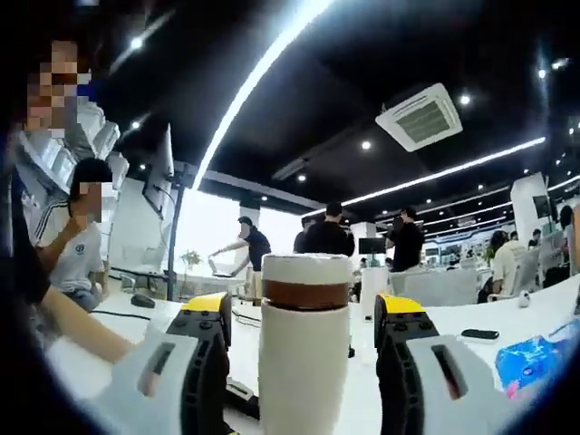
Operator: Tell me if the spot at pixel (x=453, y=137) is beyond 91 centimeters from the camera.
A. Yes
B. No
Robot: A. Yes
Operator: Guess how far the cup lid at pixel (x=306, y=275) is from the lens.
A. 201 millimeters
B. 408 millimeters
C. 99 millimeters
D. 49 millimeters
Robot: C. 99 millimeters
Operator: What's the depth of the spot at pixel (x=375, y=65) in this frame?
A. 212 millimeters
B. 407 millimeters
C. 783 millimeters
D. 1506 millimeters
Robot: D. 1506 millimeters
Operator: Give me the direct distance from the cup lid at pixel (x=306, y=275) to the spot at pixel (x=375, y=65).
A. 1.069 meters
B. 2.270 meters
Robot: B. 2.270 meters
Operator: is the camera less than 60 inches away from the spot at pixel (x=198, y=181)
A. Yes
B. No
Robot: B. No
